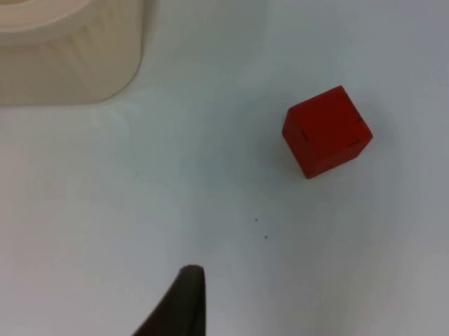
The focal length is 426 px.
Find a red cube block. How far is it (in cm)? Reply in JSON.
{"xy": [326, 131], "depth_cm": 33.4}
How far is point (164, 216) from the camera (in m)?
0.370
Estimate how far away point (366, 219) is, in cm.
36.7
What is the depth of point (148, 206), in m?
0.373
